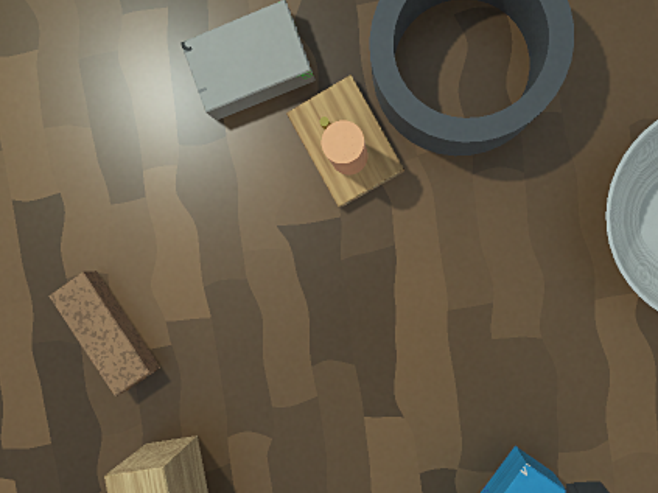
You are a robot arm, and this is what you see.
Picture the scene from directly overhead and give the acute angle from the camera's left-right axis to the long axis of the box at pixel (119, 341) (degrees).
56
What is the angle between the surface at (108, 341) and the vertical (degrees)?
90
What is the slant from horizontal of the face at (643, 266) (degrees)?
53
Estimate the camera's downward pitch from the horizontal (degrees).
85
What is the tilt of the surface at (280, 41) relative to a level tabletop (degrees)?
0
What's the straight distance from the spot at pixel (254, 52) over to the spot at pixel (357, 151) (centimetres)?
9.1
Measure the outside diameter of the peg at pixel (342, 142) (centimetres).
2.1
